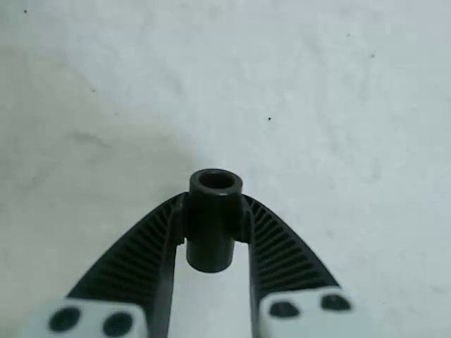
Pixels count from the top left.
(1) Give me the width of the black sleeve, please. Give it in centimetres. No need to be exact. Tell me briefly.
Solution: Best guess: 2 cm.
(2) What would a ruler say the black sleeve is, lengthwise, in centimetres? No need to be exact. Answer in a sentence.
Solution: It's 4 cm long.
